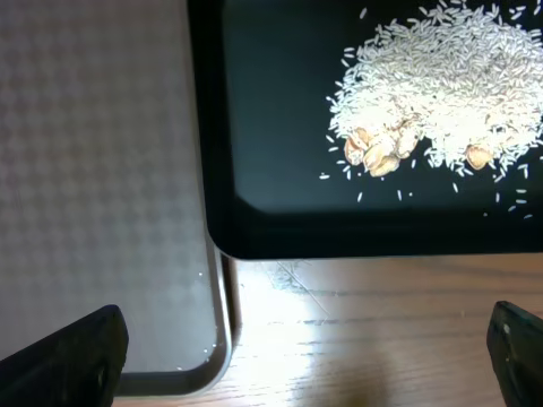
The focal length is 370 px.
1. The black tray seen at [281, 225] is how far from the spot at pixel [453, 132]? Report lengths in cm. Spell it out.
Fourteen centimetres
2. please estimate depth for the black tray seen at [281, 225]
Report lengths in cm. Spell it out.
Twenty-seven centimetres
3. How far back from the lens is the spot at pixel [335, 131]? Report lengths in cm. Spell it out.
Twenty-five centimetres
